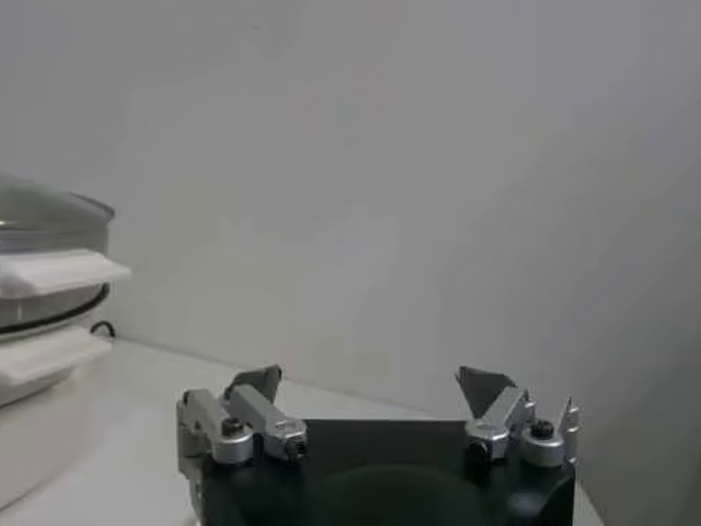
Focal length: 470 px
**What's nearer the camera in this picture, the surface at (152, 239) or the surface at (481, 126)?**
The surface at (481, 126)

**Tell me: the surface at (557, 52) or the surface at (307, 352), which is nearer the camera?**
The surface at (557, 52)

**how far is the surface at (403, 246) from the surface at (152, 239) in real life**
35.8 cm

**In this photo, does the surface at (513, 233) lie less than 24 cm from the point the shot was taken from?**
No

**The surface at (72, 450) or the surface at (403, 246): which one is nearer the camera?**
The surface at (72, 450)

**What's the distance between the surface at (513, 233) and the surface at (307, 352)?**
31.4 cm

